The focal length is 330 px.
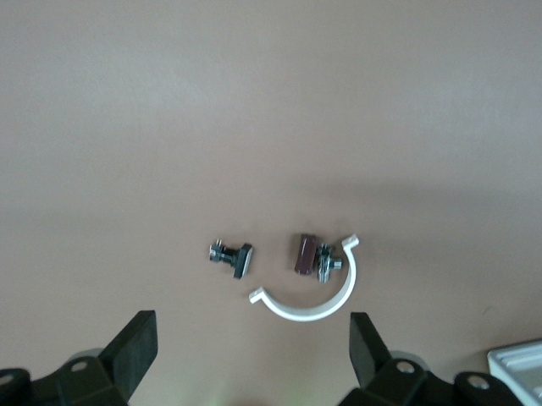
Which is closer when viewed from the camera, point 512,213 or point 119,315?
point 512,213

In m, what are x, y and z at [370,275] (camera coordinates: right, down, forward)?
(0.161, 0.114, 0.544)

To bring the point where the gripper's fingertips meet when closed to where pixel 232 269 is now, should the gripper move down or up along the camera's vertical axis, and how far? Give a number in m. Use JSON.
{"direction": "down", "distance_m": 0.041}

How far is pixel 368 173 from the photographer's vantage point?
50.6 cm

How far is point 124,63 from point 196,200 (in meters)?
0.223

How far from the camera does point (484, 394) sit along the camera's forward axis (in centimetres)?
9.1

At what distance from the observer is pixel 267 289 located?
551 mm

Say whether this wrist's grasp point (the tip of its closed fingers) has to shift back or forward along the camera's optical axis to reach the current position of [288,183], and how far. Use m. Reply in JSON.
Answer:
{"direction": "forward", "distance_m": 0.345}

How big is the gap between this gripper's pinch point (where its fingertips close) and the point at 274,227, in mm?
363

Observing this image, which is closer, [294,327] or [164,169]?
[164,169]

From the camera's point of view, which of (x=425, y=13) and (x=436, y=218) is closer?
(x=425, y=13)

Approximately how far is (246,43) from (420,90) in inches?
10.25

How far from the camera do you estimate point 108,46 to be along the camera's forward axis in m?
0.464

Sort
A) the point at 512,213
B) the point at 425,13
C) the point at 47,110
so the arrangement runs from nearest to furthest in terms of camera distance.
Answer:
the point at 425,13, the point at 47,110, the point at 512,213

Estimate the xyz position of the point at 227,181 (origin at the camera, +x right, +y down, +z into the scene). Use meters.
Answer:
(-0.072, -0.039, 0.509)

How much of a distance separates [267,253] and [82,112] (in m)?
0.353

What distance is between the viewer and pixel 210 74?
47.3 centimetres

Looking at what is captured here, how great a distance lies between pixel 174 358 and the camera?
22.87 inches

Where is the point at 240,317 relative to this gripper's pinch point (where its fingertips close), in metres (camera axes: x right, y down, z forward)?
(-0.046, 0.128, 0.398)

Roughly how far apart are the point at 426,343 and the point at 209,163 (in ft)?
1.588

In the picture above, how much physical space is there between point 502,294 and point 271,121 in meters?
0.484

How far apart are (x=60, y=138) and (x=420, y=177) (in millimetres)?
554

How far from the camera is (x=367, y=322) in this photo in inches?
5.47

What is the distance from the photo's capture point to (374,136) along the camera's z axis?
49.3cm

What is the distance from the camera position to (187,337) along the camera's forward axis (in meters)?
0.571

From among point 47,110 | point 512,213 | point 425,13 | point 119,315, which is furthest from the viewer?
point 119,315

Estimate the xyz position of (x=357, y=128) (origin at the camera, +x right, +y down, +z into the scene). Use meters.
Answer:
(0.126, -0.116, 0.490)
